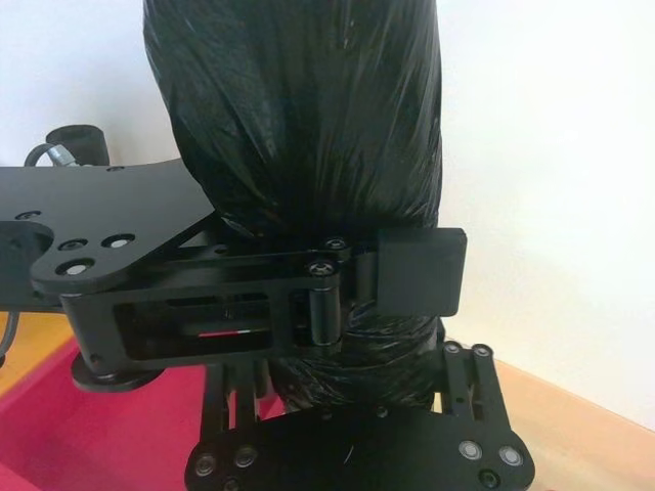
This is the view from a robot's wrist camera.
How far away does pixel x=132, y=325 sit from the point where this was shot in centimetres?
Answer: 8.1 centimetres from the camera.
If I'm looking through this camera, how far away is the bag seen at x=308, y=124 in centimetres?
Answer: I'd estimate 7.8 centimetres.
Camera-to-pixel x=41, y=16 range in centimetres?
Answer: Pixel x=41, y=16 sits about 36.3 centimetres away.
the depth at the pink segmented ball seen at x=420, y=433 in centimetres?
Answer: This image doesn't seem to have a pink segmented ball in it.
